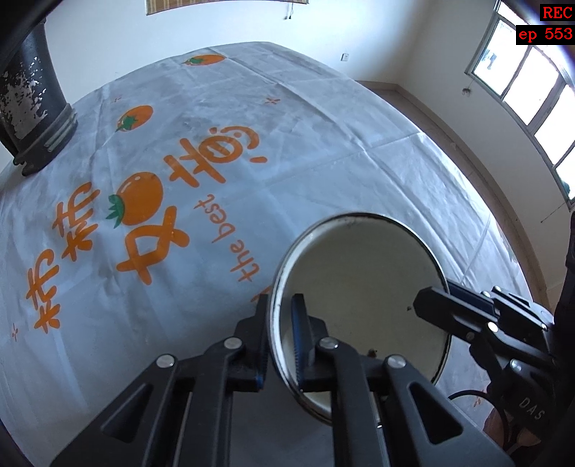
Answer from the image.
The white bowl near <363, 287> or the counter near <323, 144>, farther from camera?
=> the counter
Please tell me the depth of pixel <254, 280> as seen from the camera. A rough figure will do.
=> 14 centimetres
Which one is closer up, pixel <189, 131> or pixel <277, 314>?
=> pixel <277, 314>
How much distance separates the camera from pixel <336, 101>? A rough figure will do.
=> 25 centimetres
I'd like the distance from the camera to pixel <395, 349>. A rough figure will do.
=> 11 centimetres
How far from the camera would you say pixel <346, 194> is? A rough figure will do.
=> 18 centimetres
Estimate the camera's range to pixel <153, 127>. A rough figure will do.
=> 19 centimetres
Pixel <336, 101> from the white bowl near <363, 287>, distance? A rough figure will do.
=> 26 centimetres
